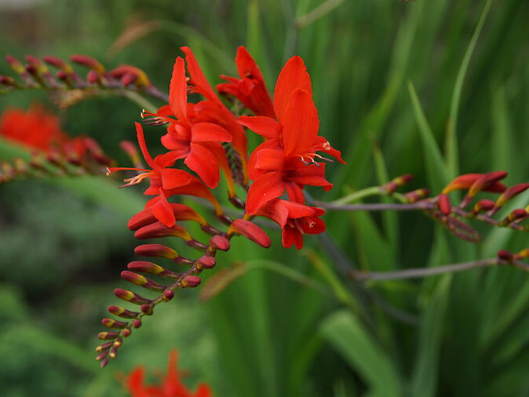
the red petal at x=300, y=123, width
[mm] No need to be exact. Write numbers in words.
fourteen millimetres
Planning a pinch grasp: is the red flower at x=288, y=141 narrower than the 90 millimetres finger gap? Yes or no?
yes
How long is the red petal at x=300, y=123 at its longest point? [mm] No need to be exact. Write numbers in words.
twenty-four millimetres
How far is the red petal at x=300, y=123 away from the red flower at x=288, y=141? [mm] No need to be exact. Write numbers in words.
nine millimetres
